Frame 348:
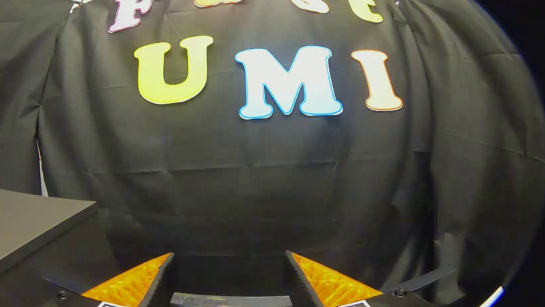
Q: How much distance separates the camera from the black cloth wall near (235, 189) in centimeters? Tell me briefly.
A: The black cloth wall near (235, 189) sits about 73.9 cm away.
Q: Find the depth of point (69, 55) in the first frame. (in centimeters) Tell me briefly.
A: That's 55.2 cm.
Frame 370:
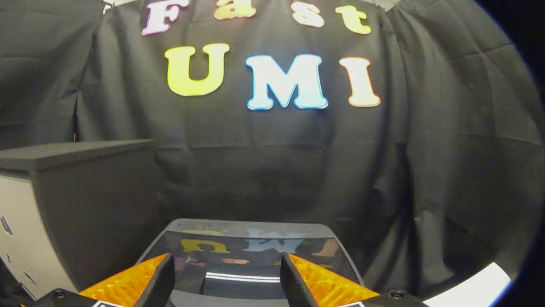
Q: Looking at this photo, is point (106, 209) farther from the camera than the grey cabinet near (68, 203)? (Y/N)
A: Y
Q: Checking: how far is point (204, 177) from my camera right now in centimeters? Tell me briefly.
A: Estimated at 93.2 cm.
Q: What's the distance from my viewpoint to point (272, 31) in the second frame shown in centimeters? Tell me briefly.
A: Close to 95.4 cm.
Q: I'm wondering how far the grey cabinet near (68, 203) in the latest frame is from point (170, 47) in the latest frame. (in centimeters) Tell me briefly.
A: Straight line: 107.9 cm.
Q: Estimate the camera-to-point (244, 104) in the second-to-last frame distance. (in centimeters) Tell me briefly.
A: Point (244, 104) in the second-to-last frame sits about 74.3 cm away.
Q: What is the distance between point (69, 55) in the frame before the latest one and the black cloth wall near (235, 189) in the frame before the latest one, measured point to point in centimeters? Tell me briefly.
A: Looks like 102.9 cm.
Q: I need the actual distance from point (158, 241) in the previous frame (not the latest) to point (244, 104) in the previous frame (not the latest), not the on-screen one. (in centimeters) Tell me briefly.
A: Estimated: 67.7 cm.
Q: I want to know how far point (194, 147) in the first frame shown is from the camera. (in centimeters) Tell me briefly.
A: Point (194, 147) in the first frame shown sits about 73.3 cm away.
